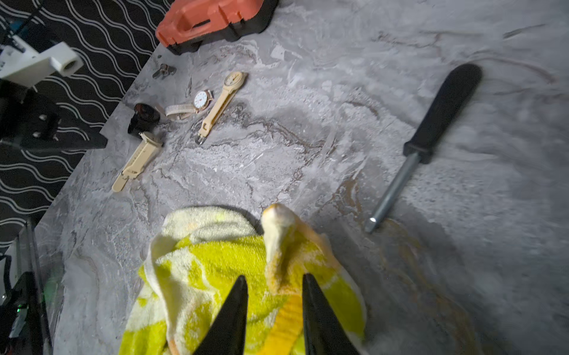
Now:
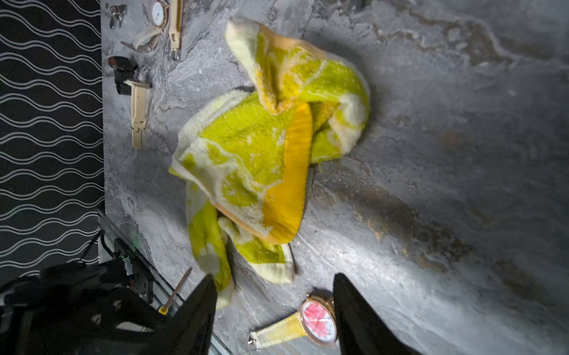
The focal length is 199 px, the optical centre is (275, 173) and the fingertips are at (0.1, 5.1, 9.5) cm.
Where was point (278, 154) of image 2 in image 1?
[261, 334]
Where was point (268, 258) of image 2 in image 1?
out of view
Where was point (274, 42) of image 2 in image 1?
[297, 230]
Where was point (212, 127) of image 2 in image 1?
[205, 247]
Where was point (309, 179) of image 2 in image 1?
out of view
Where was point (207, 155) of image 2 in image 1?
[186, 272]
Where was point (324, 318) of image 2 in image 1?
out of view
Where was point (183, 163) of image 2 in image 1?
[157, 268]
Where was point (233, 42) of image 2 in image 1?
[270, 224]
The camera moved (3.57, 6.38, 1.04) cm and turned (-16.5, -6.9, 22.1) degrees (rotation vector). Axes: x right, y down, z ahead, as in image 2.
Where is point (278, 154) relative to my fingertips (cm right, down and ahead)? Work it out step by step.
Same point in image 1: (261, 334)
Lens distortion: small, but non-square pixels can throw off triangulation
Depth ≈ 14.2 cm
Right of the camera = (x - centre x) · depth / focal length = (278 - 275) · 14.2 / 199 = 0.2 cm
Down from the camera = (y - centre y) · depth / focal length = (154 - 173) · 14.2 / 199 = -1.4 cm
From the fingertips = (right, down, depth) - fingertips = (0.2, -1.4, 14.2) - (0.1, 5.1, 9.5) = (0.1, -6.5, 4.7) cm
Between the fingers? no
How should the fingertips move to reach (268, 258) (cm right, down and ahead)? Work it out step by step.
Same point in image 1: out of view, so can't triangulate
Depth ≈ 17.2 cm
Right of the camera ≈ -0.6 cm
Down from the camera ≈ 6.8 cm
From the fingertips = (right, down, depth) - fingertips = (-0.6, 6.8, 17.2) - (0.1, 5.1, 9.5) = (-0.7, 1.7, 7.7) cm
Between the fingers? no
